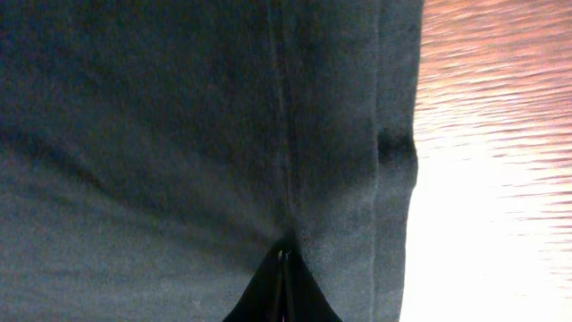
Am I right that pixel [337, 24] is closer to the camera than pixel [60, 265], or not? Return a boolean.
=> True
For this photo, is pixel [69, 206] or pixel [518, 67] closer to the camera?
=> Pixel [518, 67].
Is pixel [357, 168] less than 5.3 centimeters away from where the picture was taken? Return a boolean.
=> False
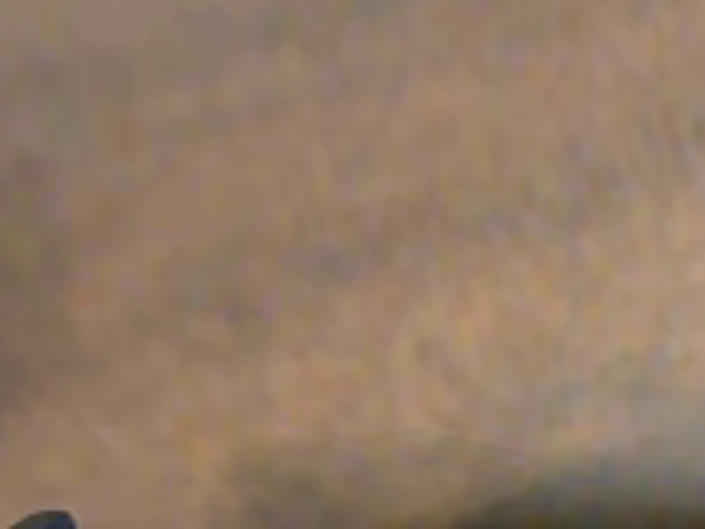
Is pixel [280, 174] less than 8 centimeters away from where the picture was taken? Return a boolean.
=> False
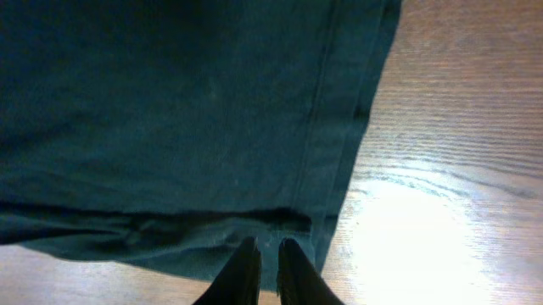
Is pixel [153, 175] less than 8.9 centimeters away from where the picture was taken? Return a boolean.
=> False
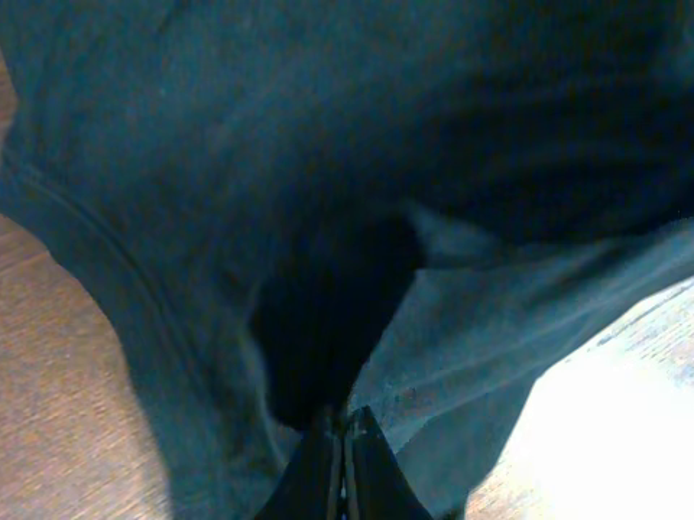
Is pixel [363, 306] less than 9 centimeters away from where the picture was taken? Return a boolean.
=> False
